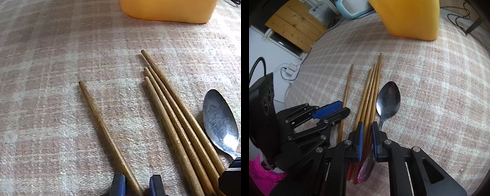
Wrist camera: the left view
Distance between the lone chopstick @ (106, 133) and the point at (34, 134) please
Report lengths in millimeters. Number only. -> 56
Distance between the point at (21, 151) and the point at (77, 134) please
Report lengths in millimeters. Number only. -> 45
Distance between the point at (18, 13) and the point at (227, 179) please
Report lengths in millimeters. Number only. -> 323
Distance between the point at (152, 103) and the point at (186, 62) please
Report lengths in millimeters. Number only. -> 62
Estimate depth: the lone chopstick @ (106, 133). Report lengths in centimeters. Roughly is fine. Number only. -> 14
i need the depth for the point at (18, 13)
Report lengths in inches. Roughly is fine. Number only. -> 10
